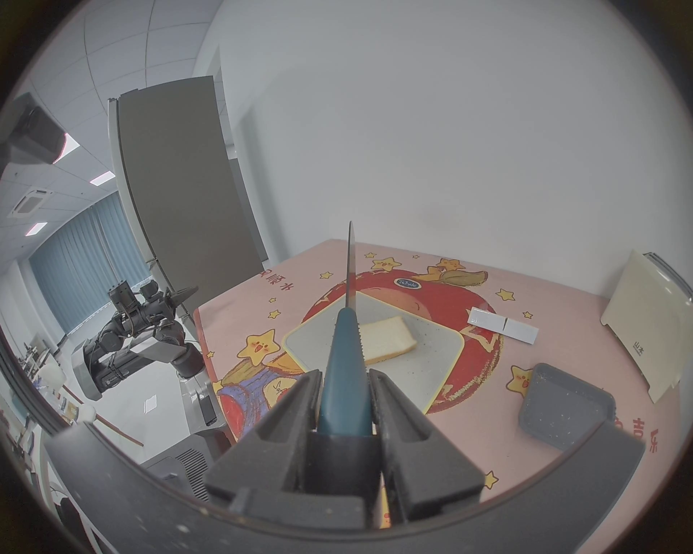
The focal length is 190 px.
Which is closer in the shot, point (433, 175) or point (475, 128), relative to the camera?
point (475, 128)

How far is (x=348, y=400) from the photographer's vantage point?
0.198 ft

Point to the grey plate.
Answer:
[562, 416]

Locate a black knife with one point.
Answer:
(349,264)

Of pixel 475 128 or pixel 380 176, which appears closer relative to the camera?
pixel 475 128

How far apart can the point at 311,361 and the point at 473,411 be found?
0.787ft

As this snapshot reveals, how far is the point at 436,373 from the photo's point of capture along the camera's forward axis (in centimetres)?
22.6

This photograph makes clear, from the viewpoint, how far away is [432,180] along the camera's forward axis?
1.411 feet

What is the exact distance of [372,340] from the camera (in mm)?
285

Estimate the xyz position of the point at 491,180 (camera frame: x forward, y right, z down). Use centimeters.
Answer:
(33.2, 33.3, -21.9)

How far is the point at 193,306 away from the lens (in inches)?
30.74

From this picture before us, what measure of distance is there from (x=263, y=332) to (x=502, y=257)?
0.594 meters

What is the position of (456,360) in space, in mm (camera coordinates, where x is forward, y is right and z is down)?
(234, 160, 122)

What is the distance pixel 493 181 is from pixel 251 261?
3.433ft

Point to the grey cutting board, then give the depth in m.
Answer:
(433,356), 0.249 m

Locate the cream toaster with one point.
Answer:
(650, 331)

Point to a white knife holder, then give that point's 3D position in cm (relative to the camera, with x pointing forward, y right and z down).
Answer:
(502, 326), at (24.4, 25.5, 8.2)

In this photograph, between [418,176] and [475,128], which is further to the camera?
[418,176]

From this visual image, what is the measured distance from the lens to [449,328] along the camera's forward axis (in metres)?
0.286

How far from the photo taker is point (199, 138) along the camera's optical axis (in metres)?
0.590

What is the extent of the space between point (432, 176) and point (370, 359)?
0.458 meters

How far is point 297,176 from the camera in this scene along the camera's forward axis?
0.780 metres
